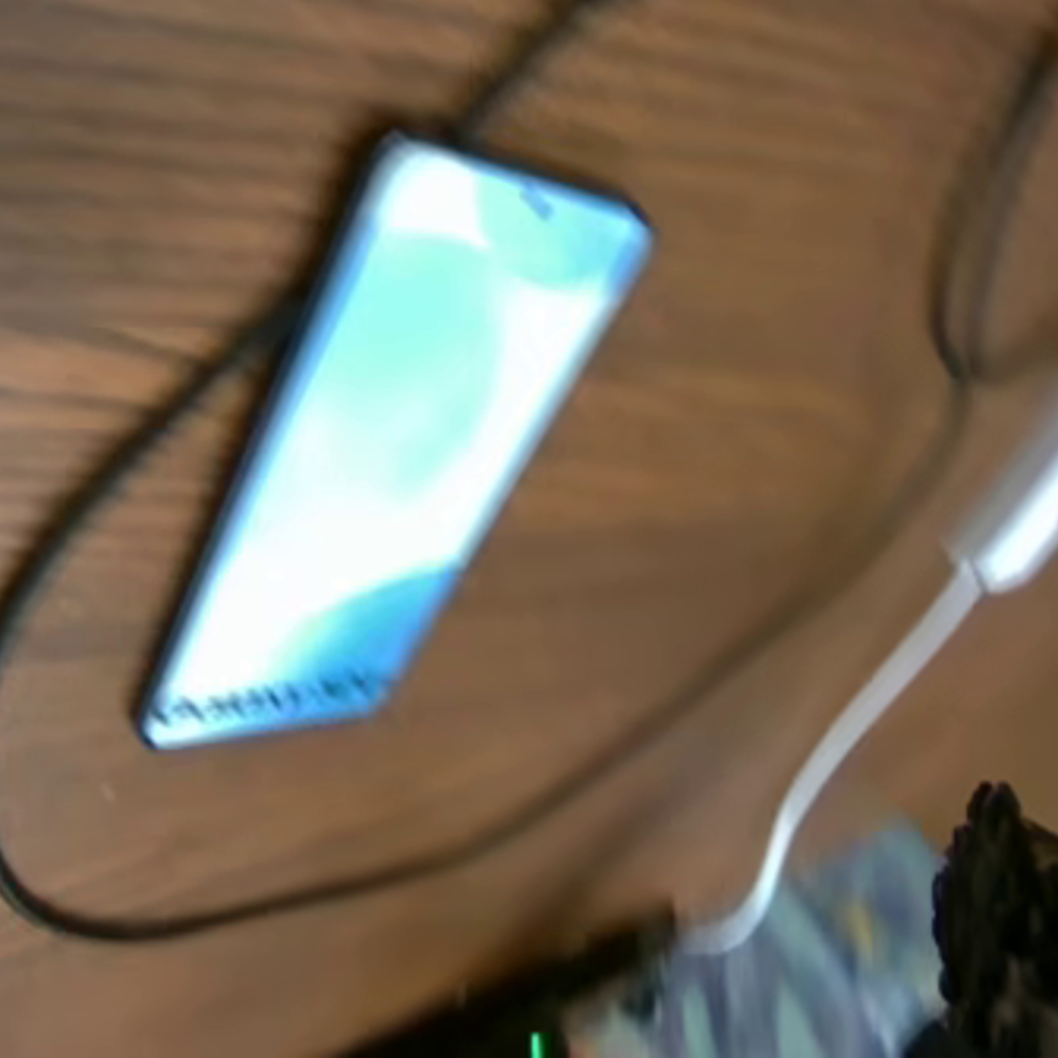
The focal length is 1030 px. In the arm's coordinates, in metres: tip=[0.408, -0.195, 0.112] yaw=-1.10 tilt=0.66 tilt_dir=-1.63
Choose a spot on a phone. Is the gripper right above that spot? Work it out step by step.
Phone: pixel (486, 256)
Spot straight below the gripper: (60, 268)
Gap right in the picture ~ 0.076 m
Gap up in the picture ~ -0.016 m
Picture right, in the arm's axes = (cos(yaw), sin(yaw)) = (cos(-1.10), sin(-1.10)) = (0.454, -0.891)
Picture up, in the arm's axes = (-sin(yaw), cos(yaw)) = (0.891, 0.454)
Move = gap right * picture right + gap up * picture up = 0.076 * (0.454, -0.891) + (-0.016) * (0.891, 0.454) = (0.020, -0.075) m
Goal = tip + move = (0.408, -0.195) + (0.020, -0.075) = (0.428, -0.270) m
Length of the move = sqrt(0.020**2 + (-0.075)**2) = 0.078 m
Lined up (within 0.02 m)? 0.078 >= 0.02, so no
